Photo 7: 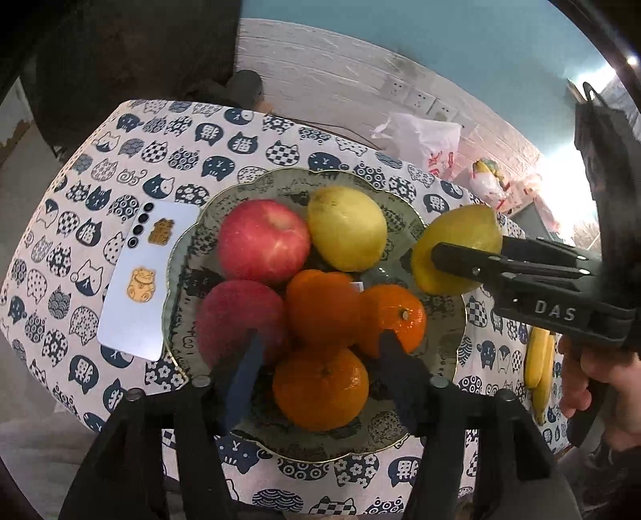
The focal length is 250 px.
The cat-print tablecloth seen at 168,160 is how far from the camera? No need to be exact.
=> About 9 inches.
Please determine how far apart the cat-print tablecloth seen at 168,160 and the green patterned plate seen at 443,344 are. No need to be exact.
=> About 14 inches.
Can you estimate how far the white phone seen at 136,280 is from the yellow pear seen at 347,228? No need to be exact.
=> About 8 inches.
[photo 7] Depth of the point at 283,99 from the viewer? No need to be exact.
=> About 28 inches.
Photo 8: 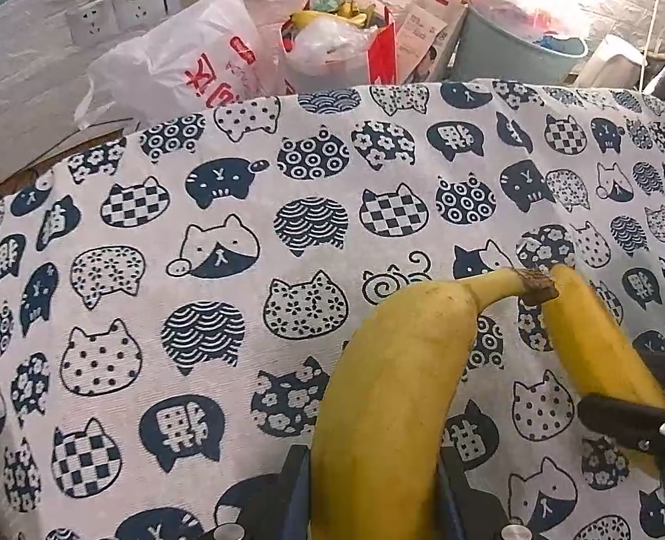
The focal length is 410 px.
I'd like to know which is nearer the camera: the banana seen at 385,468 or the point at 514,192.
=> The banana seen at 385,468.
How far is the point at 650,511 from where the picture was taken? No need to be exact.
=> About 6 inches.
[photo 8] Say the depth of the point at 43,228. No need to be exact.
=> About 8 inches.
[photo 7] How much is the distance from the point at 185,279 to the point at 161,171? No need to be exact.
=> About 6 inches.
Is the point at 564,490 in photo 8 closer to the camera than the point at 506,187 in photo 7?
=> Yes.
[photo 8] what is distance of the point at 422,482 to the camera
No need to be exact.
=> About 4 inches.
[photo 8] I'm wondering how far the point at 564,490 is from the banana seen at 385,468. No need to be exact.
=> About 6 inches.
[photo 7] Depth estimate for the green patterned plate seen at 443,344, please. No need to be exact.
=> About 8 inches.
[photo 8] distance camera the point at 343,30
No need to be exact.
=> About 20 inches.
